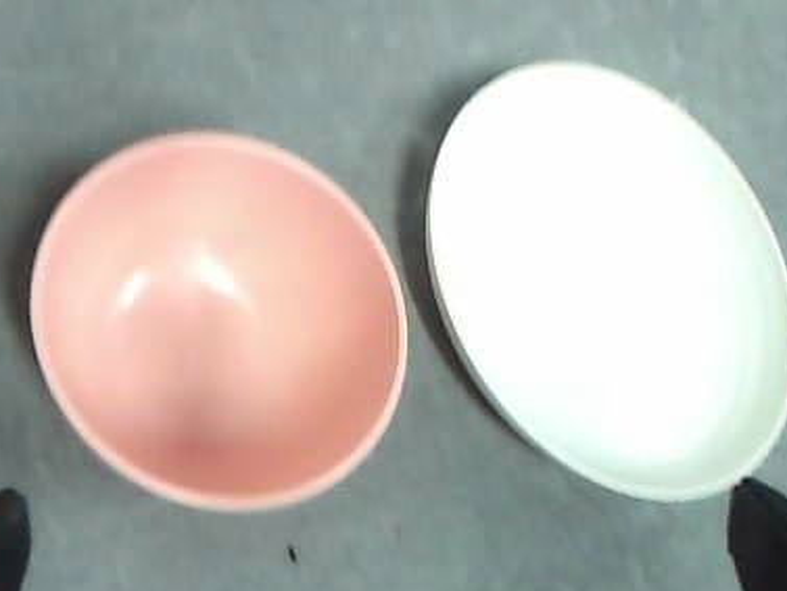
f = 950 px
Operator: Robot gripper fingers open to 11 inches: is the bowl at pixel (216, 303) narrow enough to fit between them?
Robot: Yes
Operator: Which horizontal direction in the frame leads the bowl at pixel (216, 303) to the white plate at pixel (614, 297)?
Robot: right
